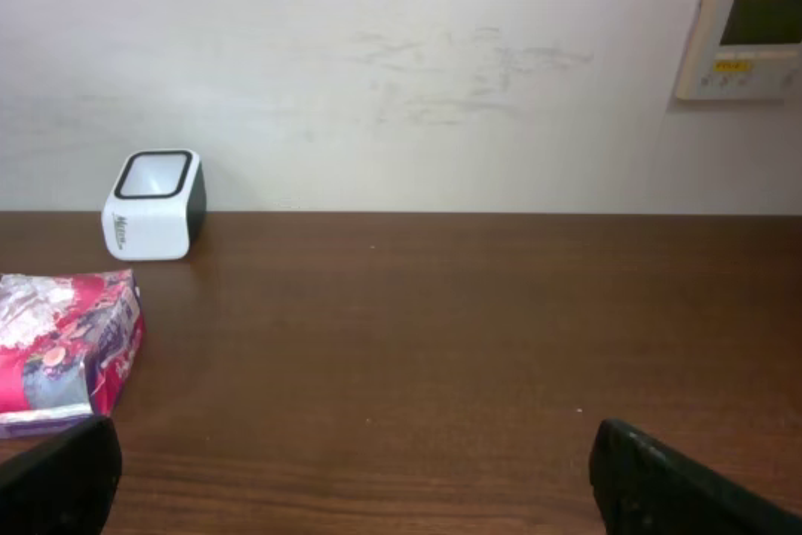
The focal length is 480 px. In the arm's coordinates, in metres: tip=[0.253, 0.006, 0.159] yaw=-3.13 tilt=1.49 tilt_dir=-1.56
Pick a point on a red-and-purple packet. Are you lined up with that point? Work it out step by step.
Red-and-purple packet: at (18, 369)
Going straight down, the gripper lands: below the image
Gap right in the image ≈ -0.204 m
Gap up in the image ≈ 0.156 m
Image right, in the arm's axes = (cos(yaw), sin(yaw)) = (cos(-3.13), sin(-3.13)) = (-1.000, -0.012)
Image up, in the arm's axes = (-sin(yaw), cos(yaw)) = (0.012, -1.000)
Move = gap right · image right + gap up · image up = -0.204 · (-1.000, -0.012) + 0.156 · (0.012, -1.000) = (0.206, -0.154) m
Goal = tip + move = (0.253, 0.006) + (0.206, -0.154) = (0.459, -0.148) m
Length of the move = √(0.206² + (-0.154)²) = 0.257 m
Lined up (within 0.02 m)? 0.257 ≥ 0.02, so no
